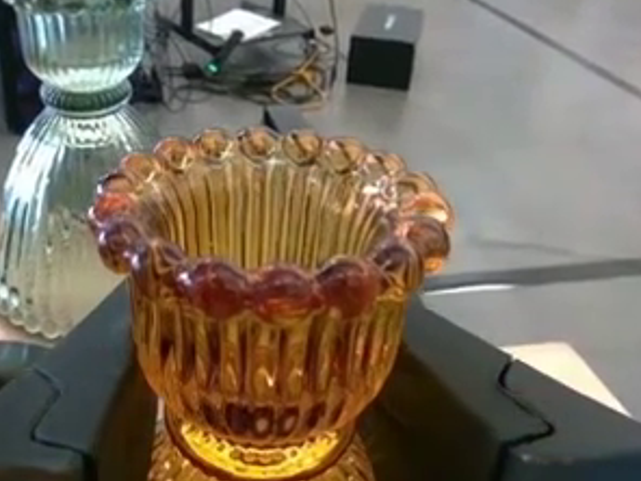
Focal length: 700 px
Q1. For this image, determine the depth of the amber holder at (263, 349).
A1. 69 mm.

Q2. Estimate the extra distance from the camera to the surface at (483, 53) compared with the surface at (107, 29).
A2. 3287 mm.

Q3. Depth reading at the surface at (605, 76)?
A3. 3263 mm.

